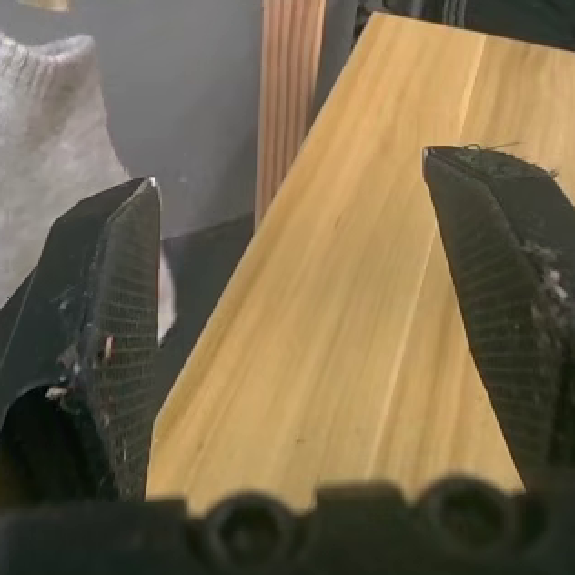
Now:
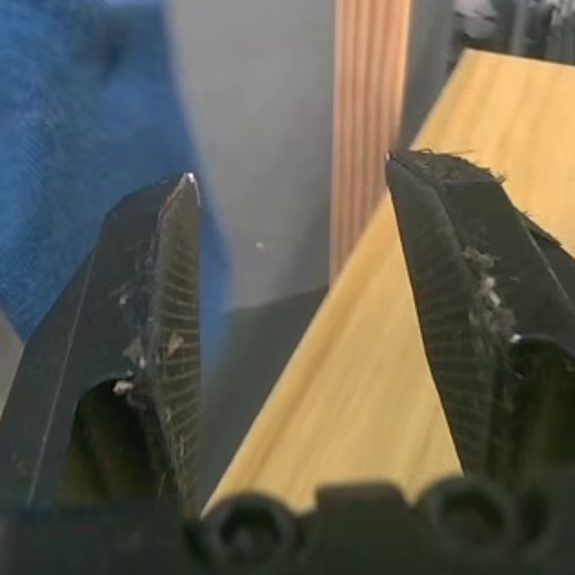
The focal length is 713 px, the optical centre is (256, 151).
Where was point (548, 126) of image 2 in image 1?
[437, 82]
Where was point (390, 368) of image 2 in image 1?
[311, 275]
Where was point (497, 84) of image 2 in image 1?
[398, 44]
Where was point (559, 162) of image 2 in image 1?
[444, 112]
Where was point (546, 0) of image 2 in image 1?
out of view
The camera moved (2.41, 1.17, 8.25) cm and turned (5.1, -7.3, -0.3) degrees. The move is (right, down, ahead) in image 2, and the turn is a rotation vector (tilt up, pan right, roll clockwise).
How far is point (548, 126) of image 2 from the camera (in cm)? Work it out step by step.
Same point in image 1: (437, 82)
Lens distortion: small
With the camera's turn undone = (437, 82) rotated by (-5.1, 7.3, 0.3) degrees = (537, 145)
Shift in y = 145 - 126 = 19 px
Pixels from centre = 145 - 151 = -6 px
Depth = (focal length * move down - pixels from centre * move ahead) / shift = (713 * 1.17 - (-6) * 8.25) / 19 = (834.21 - (-49.5)) / 19 = 883.71 / 19 = 46.5 cm
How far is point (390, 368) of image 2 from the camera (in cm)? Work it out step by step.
Same point in image 1: (311, 275)
Lens distortion: small
With the camera's turn undone = (311, 275) rotated by (-5.1, 7.3, 0.3) degrees = (405, 345)
Shift in y = 345 - 368 = -23 px
Pixels from centre = 345 - 151 = 194 px
Depth = (focal length * move down - pixels from centre * move ahead) / shift = (713 * 1.17 - 194 * 8.25) / (-23) = (834.21 - 1600.5) / (-23) = -766.29 / (-23) = 33.3 cm
